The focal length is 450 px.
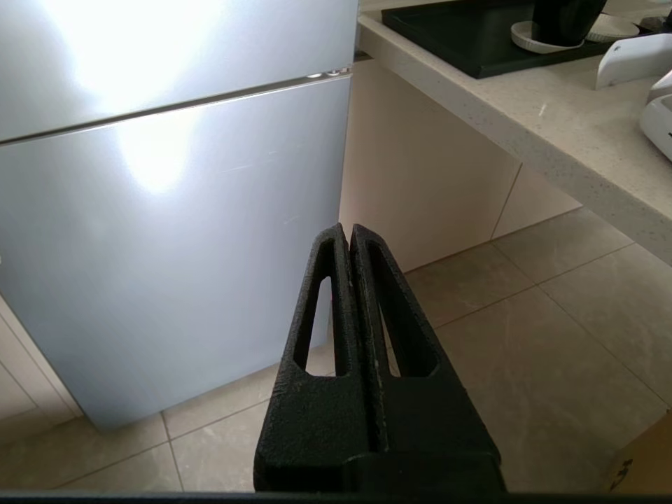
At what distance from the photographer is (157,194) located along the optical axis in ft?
2.33

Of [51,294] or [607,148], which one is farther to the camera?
[51,294]

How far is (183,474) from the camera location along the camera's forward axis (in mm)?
1032

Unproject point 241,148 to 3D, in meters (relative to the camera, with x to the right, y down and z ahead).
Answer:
(-0.154, -0.170, 0.732)

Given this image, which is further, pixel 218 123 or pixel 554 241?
pixel 554 241

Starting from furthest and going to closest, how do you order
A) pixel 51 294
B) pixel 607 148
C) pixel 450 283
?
pixel 450 283, pixel 51 294, pixel 607 148

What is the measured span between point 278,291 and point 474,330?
663 mm

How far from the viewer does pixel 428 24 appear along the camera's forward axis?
2.429 feet

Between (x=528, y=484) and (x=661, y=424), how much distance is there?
31.8cm

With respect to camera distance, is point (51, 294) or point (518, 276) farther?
point (518, 276)

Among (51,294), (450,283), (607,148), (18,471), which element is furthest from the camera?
(450,283)

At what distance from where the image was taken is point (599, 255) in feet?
5.38

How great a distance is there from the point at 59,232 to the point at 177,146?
0.733ft

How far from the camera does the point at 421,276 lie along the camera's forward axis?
1513mm

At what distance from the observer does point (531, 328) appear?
1.40 meters

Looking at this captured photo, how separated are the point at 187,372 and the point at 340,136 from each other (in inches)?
25.29

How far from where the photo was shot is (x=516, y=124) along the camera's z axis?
54.3 centimetres

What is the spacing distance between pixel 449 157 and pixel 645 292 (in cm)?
90.9

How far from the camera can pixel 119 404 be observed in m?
1.01

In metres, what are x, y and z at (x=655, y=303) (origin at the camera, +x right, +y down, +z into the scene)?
(1.025, 0.165, 1.517)

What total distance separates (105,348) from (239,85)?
0.58m

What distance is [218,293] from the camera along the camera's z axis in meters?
0.92

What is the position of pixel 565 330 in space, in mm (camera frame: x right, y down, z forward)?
(685, 235, 1402)
